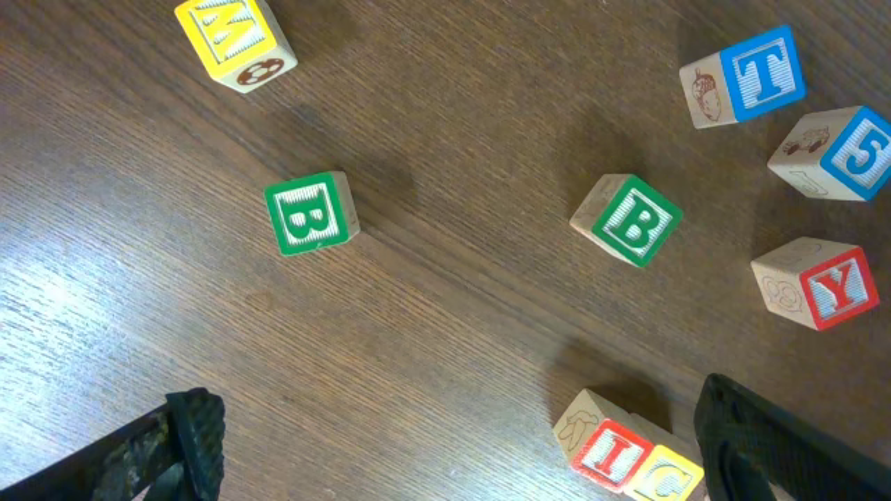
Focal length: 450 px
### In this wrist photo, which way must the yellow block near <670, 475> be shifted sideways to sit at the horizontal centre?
Left.

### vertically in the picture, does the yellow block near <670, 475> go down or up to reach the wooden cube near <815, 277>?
Up.

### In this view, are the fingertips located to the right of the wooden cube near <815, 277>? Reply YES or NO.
NO.

